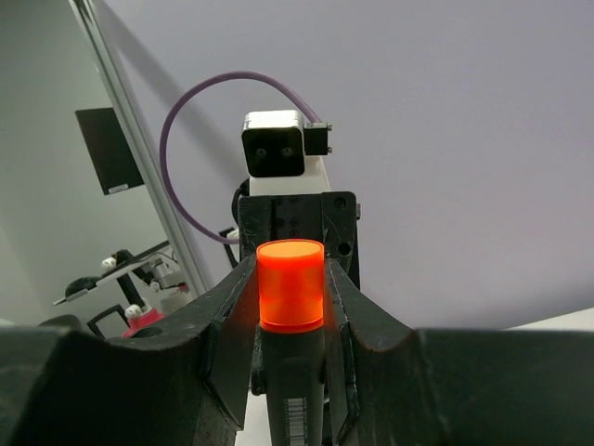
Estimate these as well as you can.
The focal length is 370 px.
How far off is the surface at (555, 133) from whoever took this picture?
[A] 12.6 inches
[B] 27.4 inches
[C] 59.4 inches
[B] 27.4 inches
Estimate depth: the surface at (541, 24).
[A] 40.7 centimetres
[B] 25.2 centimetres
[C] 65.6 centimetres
[C] 65.6 centimetres
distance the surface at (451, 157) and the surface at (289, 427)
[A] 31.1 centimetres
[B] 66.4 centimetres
[B] 66.4 centimetres
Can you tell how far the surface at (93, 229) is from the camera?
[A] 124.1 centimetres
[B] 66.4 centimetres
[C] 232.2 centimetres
[C] 232.2 centimetres
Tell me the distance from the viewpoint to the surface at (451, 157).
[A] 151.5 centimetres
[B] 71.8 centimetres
[B] 71.8 centimetres
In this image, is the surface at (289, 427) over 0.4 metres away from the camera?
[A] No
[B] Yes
[A] No
